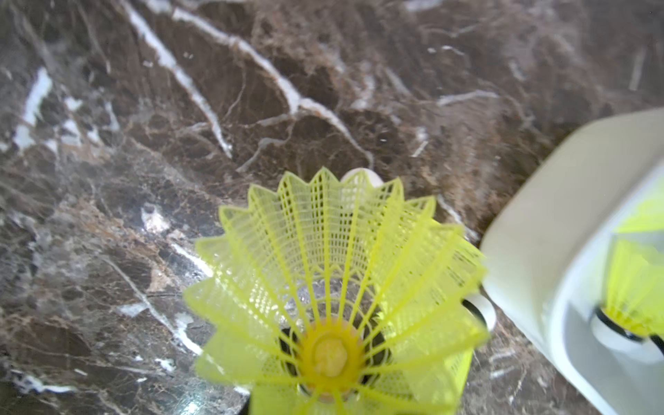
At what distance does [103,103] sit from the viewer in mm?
118

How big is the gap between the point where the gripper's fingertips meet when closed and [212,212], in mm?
94

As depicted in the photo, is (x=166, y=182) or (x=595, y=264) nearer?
(x=166, y=182)

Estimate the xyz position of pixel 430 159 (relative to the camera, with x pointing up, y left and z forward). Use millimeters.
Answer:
(29, -66, 151)

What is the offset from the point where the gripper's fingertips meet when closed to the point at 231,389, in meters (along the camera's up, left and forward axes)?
(-0.070, 0.069, 0.068)

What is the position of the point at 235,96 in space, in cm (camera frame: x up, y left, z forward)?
(5.7, 5.1, 12.7)

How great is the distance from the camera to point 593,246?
0.328ft

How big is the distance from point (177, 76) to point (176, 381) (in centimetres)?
17.9

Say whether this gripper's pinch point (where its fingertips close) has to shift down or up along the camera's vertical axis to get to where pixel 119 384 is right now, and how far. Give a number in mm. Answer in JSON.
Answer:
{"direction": "down", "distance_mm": 58}

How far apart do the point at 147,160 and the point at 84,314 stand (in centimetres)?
9.6

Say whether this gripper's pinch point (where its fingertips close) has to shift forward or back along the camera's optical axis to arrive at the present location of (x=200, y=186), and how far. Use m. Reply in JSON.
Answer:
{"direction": "forward", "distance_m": 0.038}

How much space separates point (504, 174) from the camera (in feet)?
0.529

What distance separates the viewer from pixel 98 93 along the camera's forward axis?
0.117 metres

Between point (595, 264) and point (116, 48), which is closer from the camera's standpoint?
point (116, 48)

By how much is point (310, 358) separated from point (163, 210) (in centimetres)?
11.4

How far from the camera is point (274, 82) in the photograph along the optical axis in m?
0.128

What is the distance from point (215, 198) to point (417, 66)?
0.140 m

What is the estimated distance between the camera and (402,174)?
15.0 cm

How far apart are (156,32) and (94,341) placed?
0.564ft

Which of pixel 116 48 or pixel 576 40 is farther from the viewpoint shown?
pixel 576 40

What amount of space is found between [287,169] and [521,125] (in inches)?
6.24

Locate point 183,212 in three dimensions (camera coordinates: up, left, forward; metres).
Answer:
(-0.003, 0.085, 0.135)

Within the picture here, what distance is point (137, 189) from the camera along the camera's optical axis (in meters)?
0.129

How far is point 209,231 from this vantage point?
0.456ft

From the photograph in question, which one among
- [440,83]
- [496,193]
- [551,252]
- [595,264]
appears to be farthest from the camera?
[595,264]

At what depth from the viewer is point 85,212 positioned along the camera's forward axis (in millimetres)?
127

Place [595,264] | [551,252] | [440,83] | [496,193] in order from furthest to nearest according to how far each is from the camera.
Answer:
[595,264], [496,193], [440,83], [551,252]
